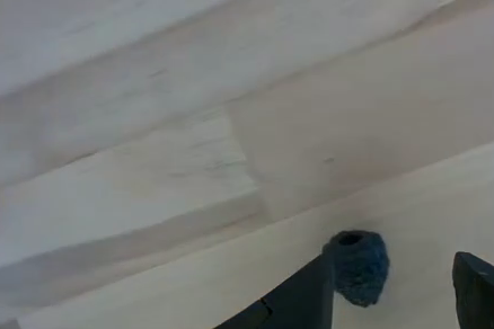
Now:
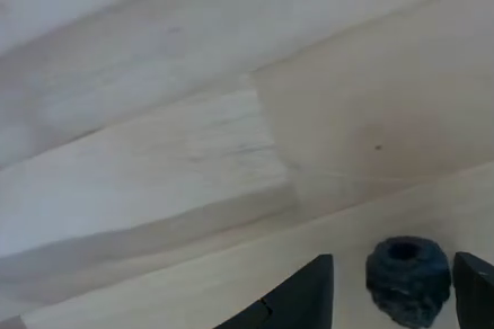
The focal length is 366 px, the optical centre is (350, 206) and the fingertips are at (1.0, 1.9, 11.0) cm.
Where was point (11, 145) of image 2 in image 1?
[15, 166]
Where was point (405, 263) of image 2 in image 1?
[349, 248]
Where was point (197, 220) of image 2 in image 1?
[179, 225]
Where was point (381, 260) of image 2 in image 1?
[333, 247]
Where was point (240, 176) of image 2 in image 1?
[216, 187]
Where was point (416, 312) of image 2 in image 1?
[364, 291]
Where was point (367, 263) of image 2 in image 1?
[322, 251]
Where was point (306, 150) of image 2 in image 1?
[271, 164]
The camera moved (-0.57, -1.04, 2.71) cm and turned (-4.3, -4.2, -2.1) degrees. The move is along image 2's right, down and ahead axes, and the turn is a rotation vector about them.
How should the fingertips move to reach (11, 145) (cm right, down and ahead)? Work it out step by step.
Match in image 1: (15, 166)
Lens distortion: small
Corrected for the turn = (15, 166) rotated by (4.3, 4.2, 2.1) degrees = (60, 130)
Parallax in x = 60 − 11 = 49 px
Pixels from centre = 60 − 350 = -290 px
Depth = (focal length × move right − pixels from centre × move ahead) / parallax = (366 × (-0.57) − (-290) × 2.71) / 49 = (-208.62 − (-785.9)) / 49 = 577.28 / 49 = 11.8 cm
Right of the camera ≈ -11.1 cm
Down from the camera ≈ -2.0 cm
From the fingertips = (right, down, depth) − fingertips = (-11.1, -2.0, 11.8) − (1.0, 1.9, 11.0) = (-12.1, -3.9, 0.8) cm
If I closed now, would that point be between the fingertips? no
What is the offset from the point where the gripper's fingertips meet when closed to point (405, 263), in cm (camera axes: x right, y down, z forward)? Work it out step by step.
Match in image 1: (349, 248)
Lens distortion: small
Corrected for the turn = (349, 248) rotated by (4.3, 4.2, 2.1) degrees = (375, 221)
Parallax in y = 221 − 263 = -42 px
Pixels from centre = 221 − 206 = 15 px
Depth = (focal length × move down − pixels from centre × move ahead) / parallax = (366 × (-1.04) − 15 × 2.71) / (-42) = (-380.64 − 40.65) / (-42) = -421.29 / (-42) = 10.0 cm
Right of the camera = (x − centre x) × depth / focal length = (405 − 350) × 10.0 / 366 = 1.5 cm
Down from the camera = (y − centre y) × depth / focal length = (263 − 206) × 10.0 / 366 = 1.6 cm
From the fingertips = (right, down, depth) − fingertips = (1.5, 1.6, 10.0) − (1.0, 1.9, 11.0) = (0.5, -0.3, -1.0) cm
If I closed now, would that point be between the fingertips? yes
